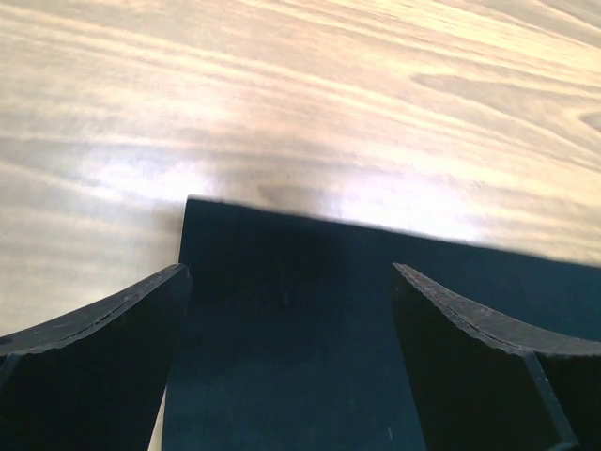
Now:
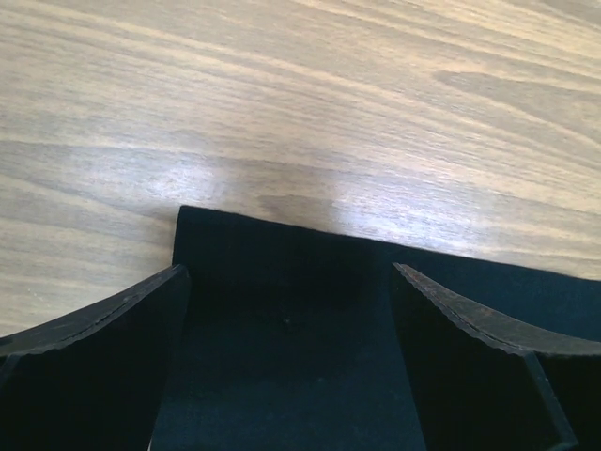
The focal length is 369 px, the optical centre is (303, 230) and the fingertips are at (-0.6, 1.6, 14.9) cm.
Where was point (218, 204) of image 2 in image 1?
[221, 194]
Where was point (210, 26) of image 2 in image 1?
[213, 37]
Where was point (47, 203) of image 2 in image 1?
[69, 195]
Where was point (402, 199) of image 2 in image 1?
[386, 188]
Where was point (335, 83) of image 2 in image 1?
[324, 85]
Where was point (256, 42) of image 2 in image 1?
[254, 50]
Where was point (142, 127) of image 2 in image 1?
[154, 125]
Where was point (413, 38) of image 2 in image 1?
[392, 45]
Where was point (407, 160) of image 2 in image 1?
[389, 153]
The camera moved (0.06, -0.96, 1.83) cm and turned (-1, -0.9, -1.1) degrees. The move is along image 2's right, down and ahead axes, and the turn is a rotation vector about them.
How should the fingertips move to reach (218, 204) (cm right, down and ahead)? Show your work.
Match in image 1: (221, 194)
Lens distortion: small
Without the rotation = (221, 194) rotated by (1, 0.9, 1.1) degrees = (228, 186)
Shift in y = 186 - 204 = -18 px
Pixels from centre = 186 - 230 = -44 px
Depth = (focal length · move down - pixels from centre · move ahead) / shift = (369 · (-0.96) - (-44) · 1.83) / (-18) = (-354.24 - (-80.52)) / (-18) = -273.72 / (-18) = 15.2 cm
Right of the camera = (x - centre x) · depth / focal length = (218 - 303) · 15.2 / 369 = -3.5 cm
Down from the camera = (y - centre y) · depth / focal length = (204 - 230) · 15.2 / 369 = -1.1 cm
Offset = (right, down, depth) - fingertips = (-3.5, -1.1, 15.2) - (-0.6, 1.6, 14.9) = (-2.9, -2.7, 0.3) cm
If I closed now, would that point be between the fingertips? no
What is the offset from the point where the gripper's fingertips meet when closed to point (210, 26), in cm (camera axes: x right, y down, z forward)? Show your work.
Match in image 1: (213, 37)
Lens distortion: small
Without the rotation = (213, 37) rotated by (1, 0.9, 1.1) degrees = (222, 28)
Shift in x = 222 - 210 = 12 px
Pixels from centre = 222 - 303 = -81 px
Depth = (focal length · move right - pixels from centre · move ahead) / shift = (369 · 0.06 - (-81) · 1.83) / 12 = (22.14 - (-148.23)) / 12 = 170.37 / 12 = 14.2 cm
Right of the camera = (x - centre x) · depth / focal length = (210 - 303) · 14.2 / 369 = -3.6 cm
Down from the camera = (y - centre y) · depth / focal length = (26 - 230) · 14.2 / 369 = -7.9 cm
Offset = (right, down, depth) - fingertips = (-3.6, -7.9, 14.2) - (-0.6, 1.6, 14.9) = (-3.0, -9.5, -0.7) cm
If I closed now, would that point be between the fingertips? no
